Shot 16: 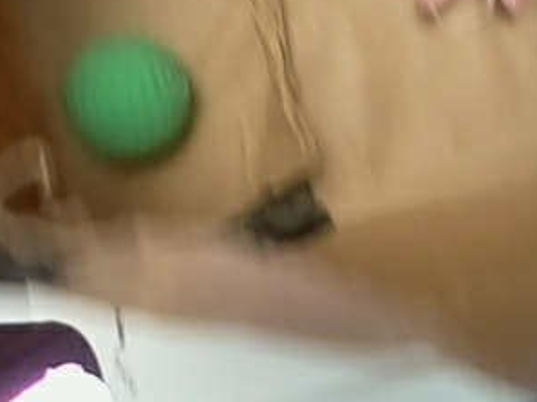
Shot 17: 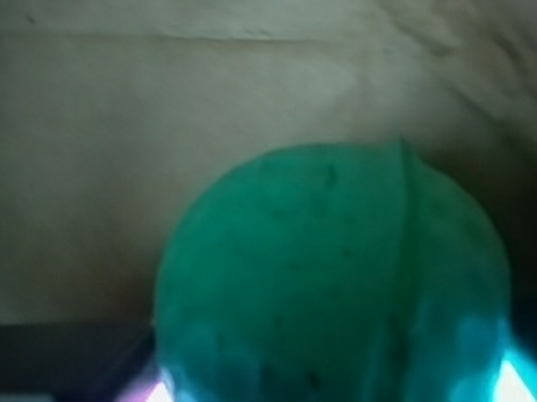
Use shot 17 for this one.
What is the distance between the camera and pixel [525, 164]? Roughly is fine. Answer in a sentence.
Pixel [525, 164] is at a depth of 8 cm.

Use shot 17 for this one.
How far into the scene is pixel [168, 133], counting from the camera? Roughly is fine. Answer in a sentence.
Seen from the camera, pixel [168, 133] lies at a depth of 9 cm.

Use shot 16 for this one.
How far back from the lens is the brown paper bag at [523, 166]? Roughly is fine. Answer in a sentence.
From the lens, the brown paper bag at [523, 166] is about 22 cm away.

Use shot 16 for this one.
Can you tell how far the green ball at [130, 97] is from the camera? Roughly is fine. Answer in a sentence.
The green ball at [130, 97] has a depth from the camera of 20 cm.

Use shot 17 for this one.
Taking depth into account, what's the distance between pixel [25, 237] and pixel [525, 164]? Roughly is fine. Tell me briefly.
Straight-line distance, pixel [25, 237] to pixel [525, 164]: 8 cm.

